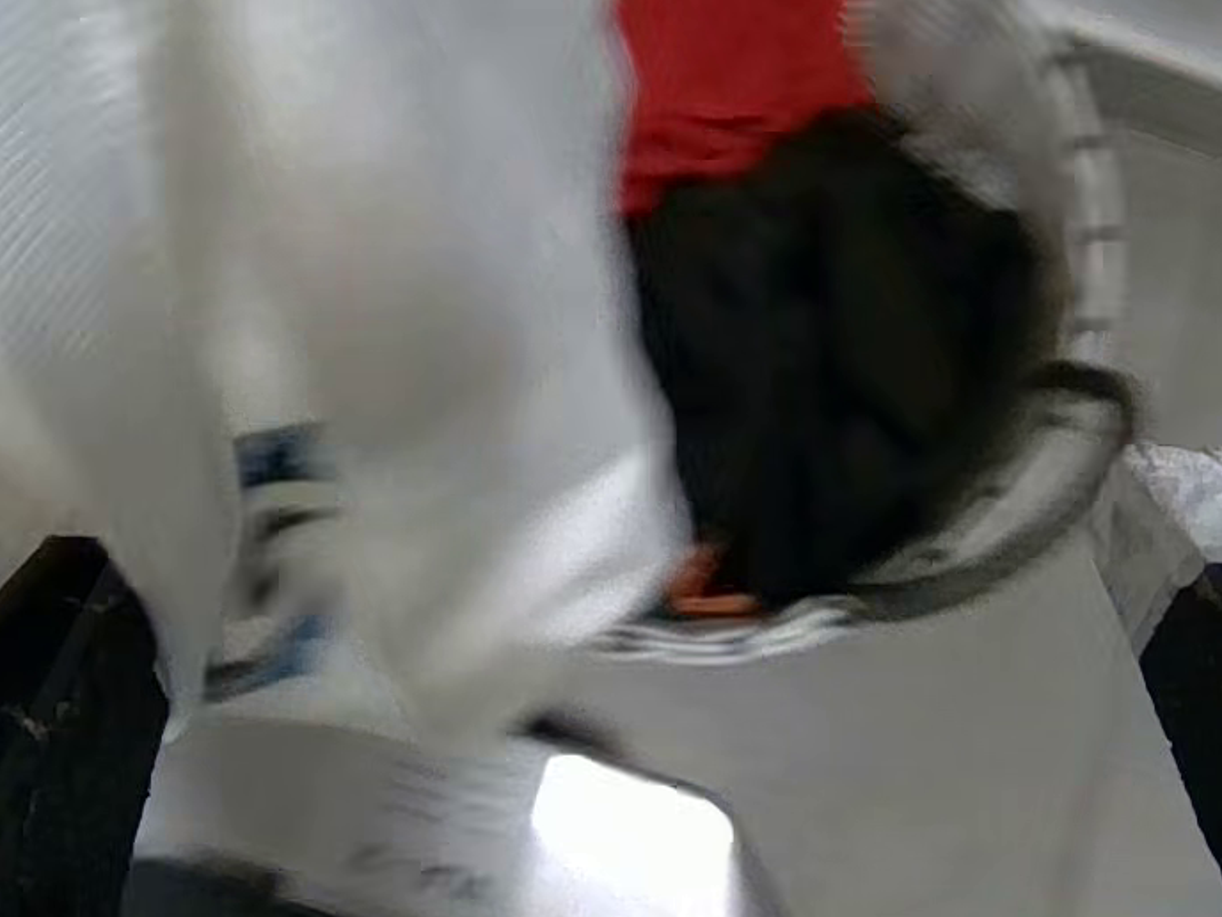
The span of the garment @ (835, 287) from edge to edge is 164 mm.
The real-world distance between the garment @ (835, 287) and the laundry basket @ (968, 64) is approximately 147 mm.
